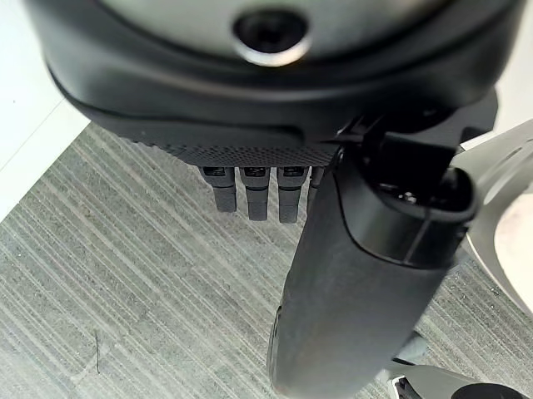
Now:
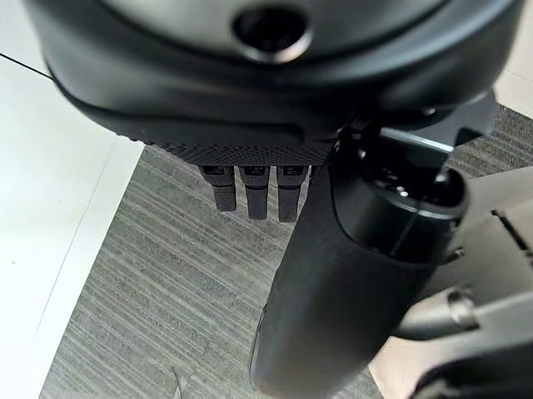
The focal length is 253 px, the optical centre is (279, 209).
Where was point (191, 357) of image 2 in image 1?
[122, 323]
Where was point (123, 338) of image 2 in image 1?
[42, 287]
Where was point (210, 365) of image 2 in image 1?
[141, 335]
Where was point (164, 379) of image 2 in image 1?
[81, 342]
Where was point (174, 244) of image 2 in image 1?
[135, 197]
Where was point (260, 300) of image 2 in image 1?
[215, 276]
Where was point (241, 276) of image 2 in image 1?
[203, 248]
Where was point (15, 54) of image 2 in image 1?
out of view
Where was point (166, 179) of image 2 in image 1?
hidden
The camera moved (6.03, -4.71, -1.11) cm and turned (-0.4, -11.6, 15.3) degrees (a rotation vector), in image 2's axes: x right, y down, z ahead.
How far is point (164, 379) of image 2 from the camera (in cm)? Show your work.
In image 1: (81, 342)
Lens distortion: small
With the camera's turn undone = (81, 342) rotated by (0.4, 11.6, -15.3) degrees = (188, 361)
Disparity in x = 188 - 164 = 24 px
Pixels from centre = 188 - 279 = -91 px
Depth = (focal length * move right - pixels from centre * move ahead) / disparity = (253 * 6.03 - (-91) * (-1.11)) / 24 = (1525.59 - 101.01) / 24 = 1424.58 / 24 = 59.4 cm
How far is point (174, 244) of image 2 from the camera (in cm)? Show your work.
In image 1: (135, 197)
Lens distortion: small
With the camera's turn undone = (135, 197) rotated by (0.4, 11.6, -15.3) degrees = (198, 225)
Disparity in x = 198 - 174 = 24 px
Pixels from centre = 198 - 279 = -81 px
Depth = (focal length * move right - pixels from centre * move ahead) / disparity = (253 * 6.03 - (-81) * (-1.11)) / 24 = (1525.59 - 89.91) / 24 = 1435.68 / 24 = 59.8 cm
